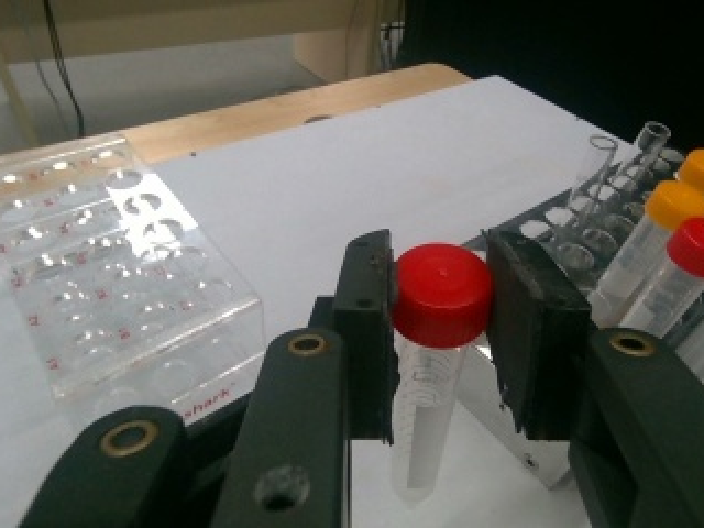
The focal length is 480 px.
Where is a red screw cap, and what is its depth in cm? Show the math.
Pixel: (443, 273)
Edges: (399, 292), (488, 299)
Span in pixels = sqrt((488 - 399)^2 + (299 - 292)^2) = 89 px
Actual span ≈ 1.7 cm
Depth = focal length * actual span / span in pixels = 480 * 1.7 / 89 = 9.2 cm
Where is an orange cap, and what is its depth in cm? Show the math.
Pixel: (676, 203)
Edges: (665, 226), (689, 186)
Span in pixels = sqrt((689 - 665)^2 + (226 - 186)^2) = 47 px
Actual span ≈ 1.9 cm
Depth = focal length * actual span / span in pixels = 480 * 1.9 / 47 = 19.4 cm
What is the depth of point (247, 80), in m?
2.087
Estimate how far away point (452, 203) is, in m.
0.391
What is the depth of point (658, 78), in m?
0.887
